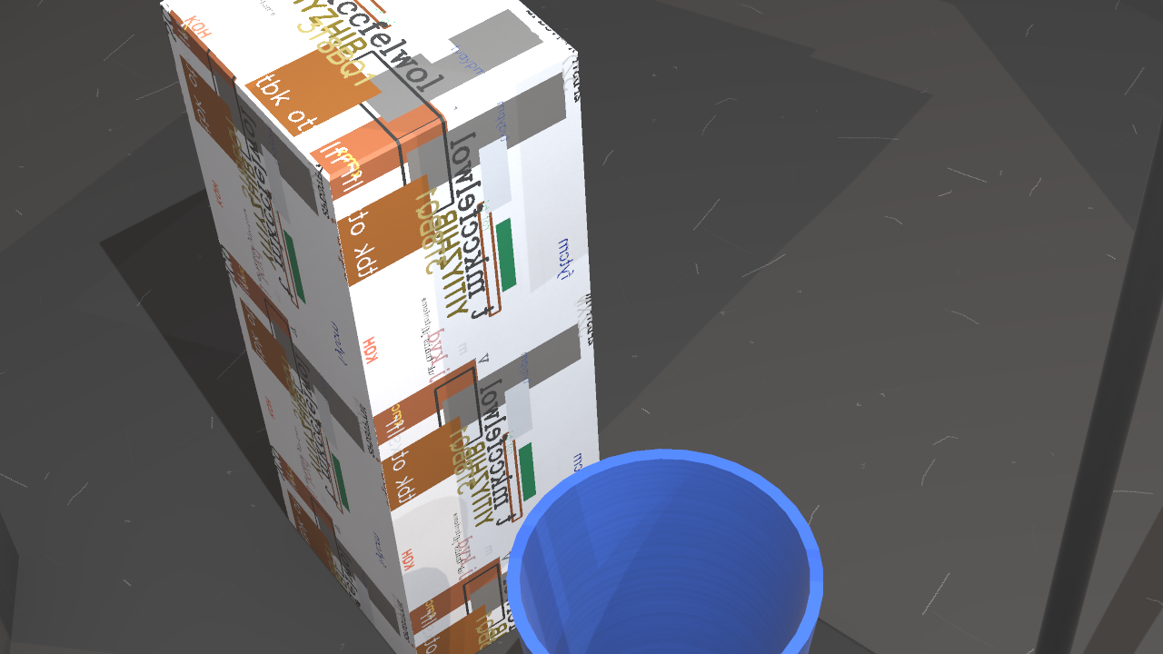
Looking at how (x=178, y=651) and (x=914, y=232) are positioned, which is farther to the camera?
(x=914, y=232)

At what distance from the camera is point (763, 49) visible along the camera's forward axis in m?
0.752

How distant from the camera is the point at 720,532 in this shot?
506 millimetres

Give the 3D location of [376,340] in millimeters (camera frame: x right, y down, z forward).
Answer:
(-47, 3, 471)

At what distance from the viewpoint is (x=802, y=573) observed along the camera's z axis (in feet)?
1.570

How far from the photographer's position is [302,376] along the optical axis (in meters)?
0.525

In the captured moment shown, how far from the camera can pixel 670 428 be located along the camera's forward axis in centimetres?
63.9

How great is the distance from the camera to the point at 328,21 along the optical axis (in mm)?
461

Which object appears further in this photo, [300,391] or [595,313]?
[595,313]

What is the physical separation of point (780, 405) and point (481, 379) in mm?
162

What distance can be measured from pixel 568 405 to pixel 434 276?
81mm

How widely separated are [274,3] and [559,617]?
0.539 feet

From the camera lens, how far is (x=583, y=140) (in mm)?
725

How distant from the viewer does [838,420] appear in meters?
0.639

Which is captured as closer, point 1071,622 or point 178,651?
point 1071,622

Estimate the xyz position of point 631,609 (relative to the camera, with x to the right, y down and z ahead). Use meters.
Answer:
(0.013, 0.073, 0.530)

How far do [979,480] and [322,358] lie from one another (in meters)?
0.223

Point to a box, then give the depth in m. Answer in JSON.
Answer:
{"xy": [402, 281], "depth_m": 0.464}
